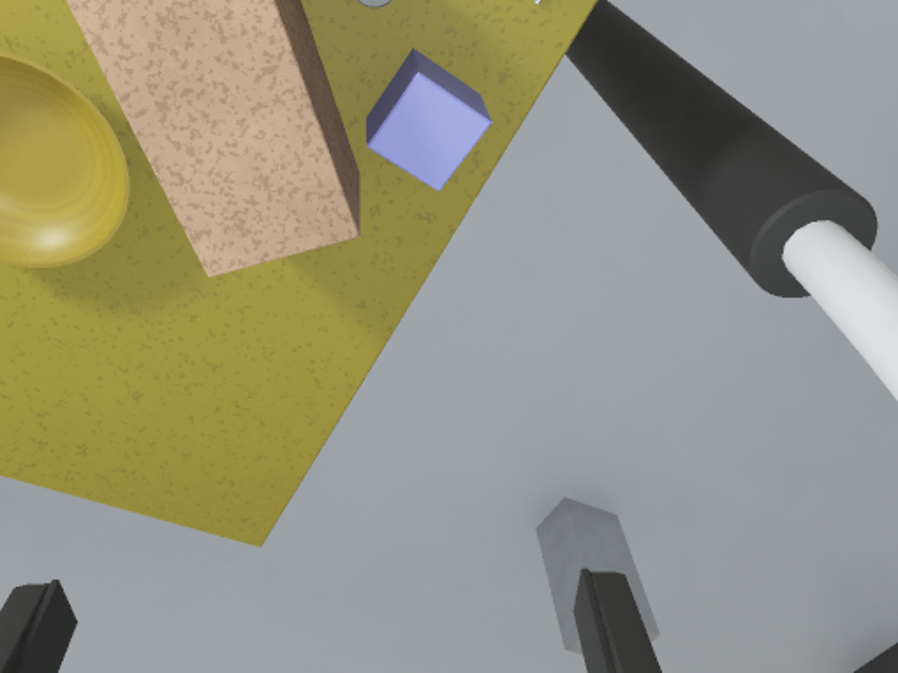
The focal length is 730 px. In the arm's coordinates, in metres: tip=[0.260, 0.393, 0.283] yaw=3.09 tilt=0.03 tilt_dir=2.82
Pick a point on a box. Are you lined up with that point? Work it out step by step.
Box: at (208, 55)
Spot straight below the gripper: (351, 46)
Error right in the picture ≈ -0.068 m
Error up in the picture ≈ 0.021 m
Picture right, in the arm's axes = (cos(yaw), sin(yaw)) = (cos(3.09), sin(3.09)) = (-0.999, 0.052)
Picture up, in the arm's axes = (-sin(yaw), cos(yaw)) = (-0.052, -0.999)
Move = error right · picture right + error up · picture up = -0.068 · (-0.999, 0.052) + 0.021 · (-0.052, -0.999) = (0.067, -0.025) m
Goal = tip + move = (0.260, 0.393) + (0.067, -0.025) = (0.327, 0.368) m
Distance to move = √(0.067² + (-0.025)²) = 0.072 m
Lined up (within 0.02 m)? 0.072 ≥ 0.02, so no
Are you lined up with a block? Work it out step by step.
Block: at (426, 120)
Spot straight below the gripper: (351, 46)
Error right in the picture ≈ 0.043 m
Error up in the picture ≈ -0.030 m
Picture right, in the arm's axes = (cos(yaw), sin(yaw)) = (cos(3.09), sin(3.09)) = (-0.999, 0.052)
Picture up, in the arm's axes = (-sin(yaw), cos(yaw)) = (-0.052, -0.999)
Move = error right · picture right + error up · picture up = 0.043 · (-0.999, 0.052) + (-0.030) · (-0.052, -0.999) = (-0.041, 0.032) m
Goal = tip + move = (0.260, 0.393) + (-0.041, 0.032) = (0.219, 0.425) m
Distance to move = √((-0.041)² + 0.032²) = 0.052 m
Lined up (within 0.02 m)? 0.052 ≥ 0.02, so no
